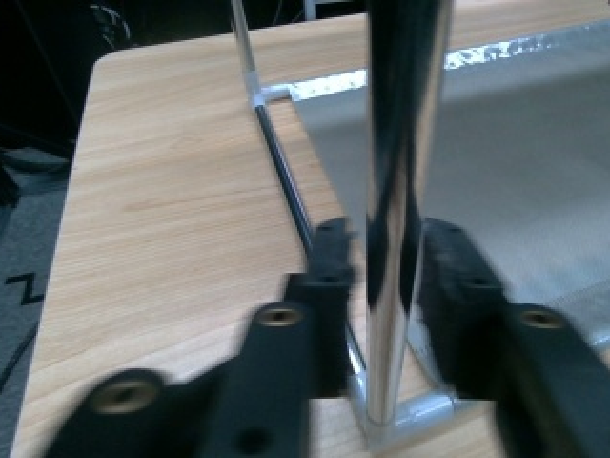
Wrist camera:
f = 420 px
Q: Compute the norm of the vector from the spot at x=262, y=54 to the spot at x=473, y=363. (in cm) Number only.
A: 37.6
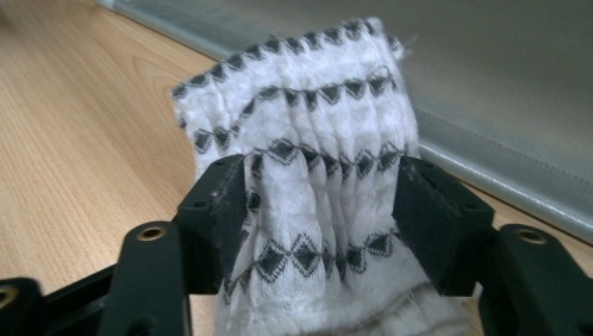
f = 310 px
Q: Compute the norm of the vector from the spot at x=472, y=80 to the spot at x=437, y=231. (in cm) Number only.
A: 14.1
